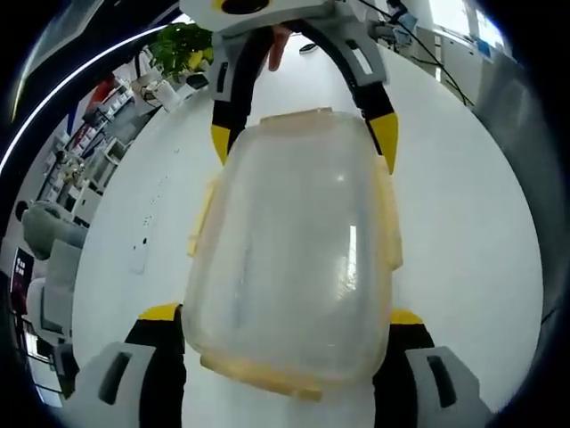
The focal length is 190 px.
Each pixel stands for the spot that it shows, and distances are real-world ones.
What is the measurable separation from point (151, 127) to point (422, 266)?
1004 mm

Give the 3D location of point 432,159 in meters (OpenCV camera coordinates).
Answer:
(0.173, -0.071, 0.156)

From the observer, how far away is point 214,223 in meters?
0.112

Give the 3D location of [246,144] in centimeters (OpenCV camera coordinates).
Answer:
(-2.8, -5.9, 13.7)

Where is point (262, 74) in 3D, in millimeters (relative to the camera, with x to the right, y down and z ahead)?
(-57, -430, 428)

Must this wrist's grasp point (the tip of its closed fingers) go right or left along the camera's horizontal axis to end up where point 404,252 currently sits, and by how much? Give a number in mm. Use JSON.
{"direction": "right", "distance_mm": 105}

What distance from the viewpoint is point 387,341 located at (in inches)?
2.48

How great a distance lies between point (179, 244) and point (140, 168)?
39.1cm

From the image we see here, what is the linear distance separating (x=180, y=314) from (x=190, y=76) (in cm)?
80.7

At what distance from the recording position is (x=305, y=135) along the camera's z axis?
0.121 m

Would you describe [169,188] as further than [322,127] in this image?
Yes

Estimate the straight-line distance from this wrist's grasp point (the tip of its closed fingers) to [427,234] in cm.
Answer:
13.7

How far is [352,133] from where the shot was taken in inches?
4.50

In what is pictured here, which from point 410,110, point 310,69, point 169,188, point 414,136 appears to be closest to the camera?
point 414,136

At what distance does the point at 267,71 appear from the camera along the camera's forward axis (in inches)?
16.93

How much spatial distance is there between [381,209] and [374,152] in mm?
47

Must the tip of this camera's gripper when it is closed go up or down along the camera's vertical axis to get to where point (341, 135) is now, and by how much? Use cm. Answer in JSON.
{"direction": "up", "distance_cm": 10.8}

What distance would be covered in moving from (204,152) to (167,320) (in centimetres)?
29.1

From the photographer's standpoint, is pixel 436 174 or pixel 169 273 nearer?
pixel 436 174

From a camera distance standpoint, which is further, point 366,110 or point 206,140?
point 206,140

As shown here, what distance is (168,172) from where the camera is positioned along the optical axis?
1.044 feet

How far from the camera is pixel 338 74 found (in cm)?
30.2

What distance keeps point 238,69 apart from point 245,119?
0.046 meters

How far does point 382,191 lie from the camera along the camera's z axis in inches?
3.68

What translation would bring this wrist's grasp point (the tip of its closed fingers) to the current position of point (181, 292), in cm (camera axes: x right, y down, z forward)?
(-11.3, 3.2, 5.9)

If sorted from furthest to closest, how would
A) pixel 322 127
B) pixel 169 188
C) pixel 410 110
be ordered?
pixel 169 188 > pixel 410 110 > pixel 322 127

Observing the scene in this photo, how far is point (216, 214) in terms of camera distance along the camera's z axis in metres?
0.115
